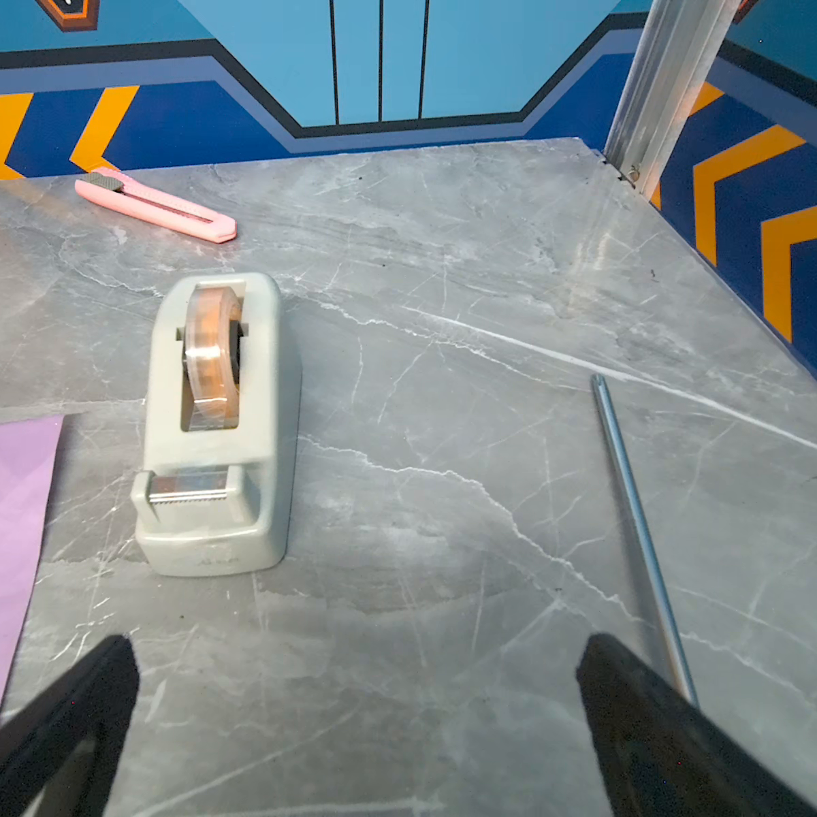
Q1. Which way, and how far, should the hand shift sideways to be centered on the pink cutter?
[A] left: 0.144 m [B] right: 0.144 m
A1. A

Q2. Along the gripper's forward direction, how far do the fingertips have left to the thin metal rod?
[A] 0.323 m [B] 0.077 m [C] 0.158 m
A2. B

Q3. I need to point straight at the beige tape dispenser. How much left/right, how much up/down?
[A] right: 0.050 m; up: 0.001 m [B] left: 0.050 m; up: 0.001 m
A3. B

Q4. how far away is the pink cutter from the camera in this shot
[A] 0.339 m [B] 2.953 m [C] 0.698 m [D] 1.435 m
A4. A

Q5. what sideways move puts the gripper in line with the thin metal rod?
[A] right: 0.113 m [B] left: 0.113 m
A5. A

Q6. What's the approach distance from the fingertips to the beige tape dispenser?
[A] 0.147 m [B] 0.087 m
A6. B

